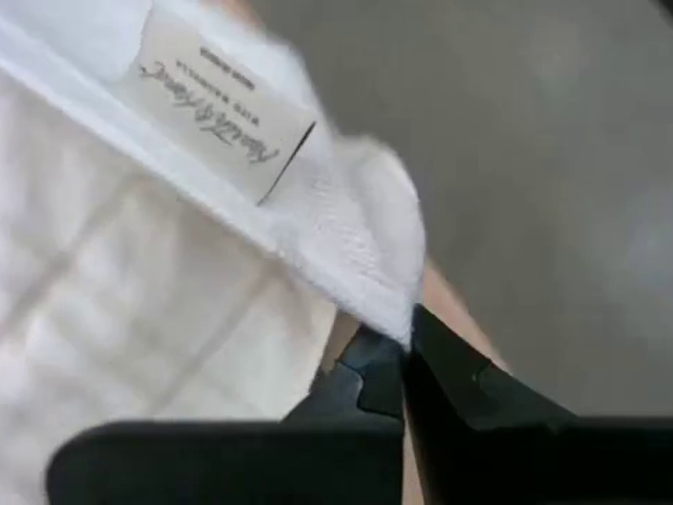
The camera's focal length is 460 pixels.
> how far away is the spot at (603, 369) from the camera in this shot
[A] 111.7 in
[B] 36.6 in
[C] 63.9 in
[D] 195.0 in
B
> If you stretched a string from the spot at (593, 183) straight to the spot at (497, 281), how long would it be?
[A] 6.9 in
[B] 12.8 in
B
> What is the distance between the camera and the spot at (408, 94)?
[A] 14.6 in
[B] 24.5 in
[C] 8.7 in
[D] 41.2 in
D
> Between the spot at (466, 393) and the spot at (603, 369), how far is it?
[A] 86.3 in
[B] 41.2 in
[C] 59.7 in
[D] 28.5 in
B
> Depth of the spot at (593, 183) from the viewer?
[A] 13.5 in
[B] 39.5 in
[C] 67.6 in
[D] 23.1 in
B
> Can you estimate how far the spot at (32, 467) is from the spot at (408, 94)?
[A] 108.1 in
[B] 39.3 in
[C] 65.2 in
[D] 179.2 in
B
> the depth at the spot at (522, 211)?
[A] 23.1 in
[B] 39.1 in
B
